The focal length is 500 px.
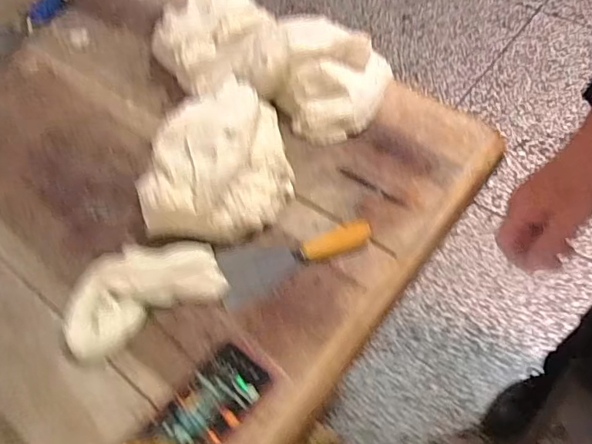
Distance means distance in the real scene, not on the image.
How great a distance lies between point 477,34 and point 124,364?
1.754m

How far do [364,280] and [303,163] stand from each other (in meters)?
0.191

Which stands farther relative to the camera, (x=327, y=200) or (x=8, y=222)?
(x=8, y=222)

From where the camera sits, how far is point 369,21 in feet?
6.522

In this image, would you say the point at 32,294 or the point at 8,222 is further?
the point at 8,222

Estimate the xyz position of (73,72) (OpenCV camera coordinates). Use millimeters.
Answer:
(-331, -226, 843)

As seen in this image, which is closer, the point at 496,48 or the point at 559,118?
the point at 559,118

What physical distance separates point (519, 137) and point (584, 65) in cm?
41.8

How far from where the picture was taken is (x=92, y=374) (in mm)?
557

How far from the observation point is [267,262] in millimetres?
581

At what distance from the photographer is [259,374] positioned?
51.3 cm

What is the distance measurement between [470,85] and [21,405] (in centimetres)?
157.6

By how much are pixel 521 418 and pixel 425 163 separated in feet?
2.536

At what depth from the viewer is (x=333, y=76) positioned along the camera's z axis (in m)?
0.664

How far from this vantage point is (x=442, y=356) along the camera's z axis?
1.208 metres

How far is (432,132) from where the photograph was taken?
66.2 cm

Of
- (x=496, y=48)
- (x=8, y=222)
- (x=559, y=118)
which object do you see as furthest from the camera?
(x=496, y=48)

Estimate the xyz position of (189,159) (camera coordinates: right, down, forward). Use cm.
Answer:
(-11.6, -6.9, 59.6)

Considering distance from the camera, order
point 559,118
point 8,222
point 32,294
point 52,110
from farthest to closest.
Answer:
point 559,118, point 52,110, point 8,222, point 32,294

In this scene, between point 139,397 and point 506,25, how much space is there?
6.088 feet

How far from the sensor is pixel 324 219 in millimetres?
620

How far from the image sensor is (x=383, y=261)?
56.9 centimetres

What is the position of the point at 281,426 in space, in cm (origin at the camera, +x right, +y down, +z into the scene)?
(-1.2, 20.0, 49.2)
